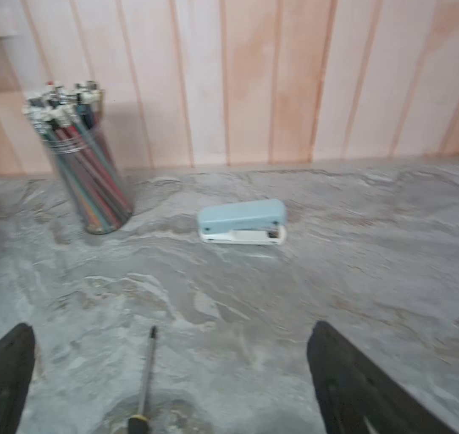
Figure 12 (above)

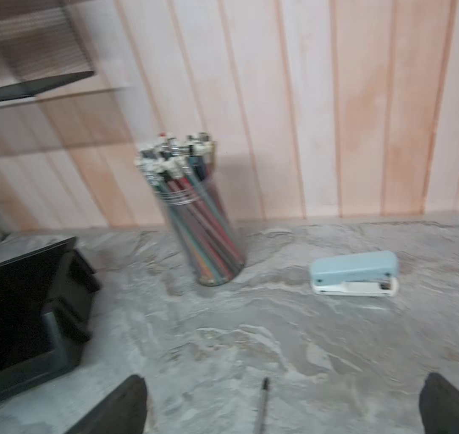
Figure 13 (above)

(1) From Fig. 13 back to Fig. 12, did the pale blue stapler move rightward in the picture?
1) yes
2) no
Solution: 2
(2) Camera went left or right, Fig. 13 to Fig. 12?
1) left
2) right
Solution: 2
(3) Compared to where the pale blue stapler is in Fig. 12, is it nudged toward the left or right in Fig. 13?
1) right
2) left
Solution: 1
